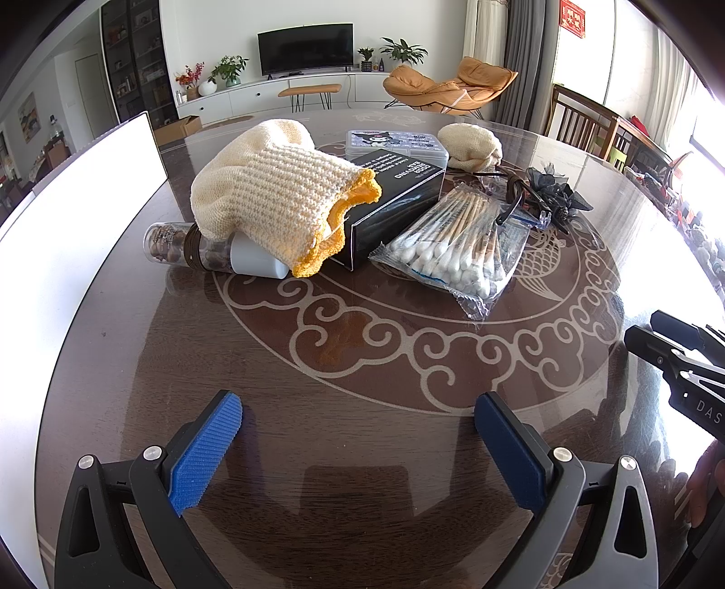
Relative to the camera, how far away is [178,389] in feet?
0.376

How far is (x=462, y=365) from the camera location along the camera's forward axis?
0.123 m

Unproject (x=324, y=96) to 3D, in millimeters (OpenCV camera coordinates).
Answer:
(-256, -1829, 1817)

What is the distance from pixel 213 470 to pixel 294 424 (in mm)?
40

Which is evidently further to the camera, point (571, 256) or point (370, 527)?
point (571, 256)

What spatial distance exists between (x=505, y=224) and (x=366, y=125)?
11.02 inches

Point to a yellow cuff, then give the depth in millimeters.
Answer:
(272, 195), 101 millimeters

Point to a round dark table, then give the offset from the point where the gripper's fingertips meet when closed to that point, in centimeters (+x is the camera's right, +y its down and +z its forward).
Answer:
(363, 453), offset (0.3, 2.0, -2.9)

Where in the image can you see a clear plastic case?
[394,143]

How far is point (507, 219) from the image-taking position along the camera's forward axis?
0.168m

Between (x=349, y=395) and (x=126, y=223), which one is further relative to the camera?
(x=126, y=223)

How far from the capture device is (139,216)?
0.707ft

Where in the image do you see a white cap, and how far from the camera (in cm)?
(257,258), 13.7 cm

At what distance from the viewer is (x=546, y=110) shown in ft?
4.543

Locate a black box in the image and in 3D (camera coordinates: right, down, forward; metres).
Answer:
(399,195), at (0.025, -0.067, 0.147)

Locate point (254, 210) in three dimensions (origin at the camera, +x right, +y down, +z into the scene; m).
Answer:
(-0.042, -0.043, 0.106)

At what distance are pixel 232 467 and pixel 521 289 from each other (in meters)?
0.181

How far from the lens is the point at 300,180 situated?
0.325ft

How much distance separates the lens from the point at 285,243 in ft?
0.338

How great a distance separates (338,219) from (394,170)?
0.084 metres

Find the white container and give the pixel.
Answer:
(82, 218)

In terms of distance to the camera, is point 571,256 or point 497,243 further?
point 571,256

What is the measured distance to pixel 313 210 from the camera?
9.6cm
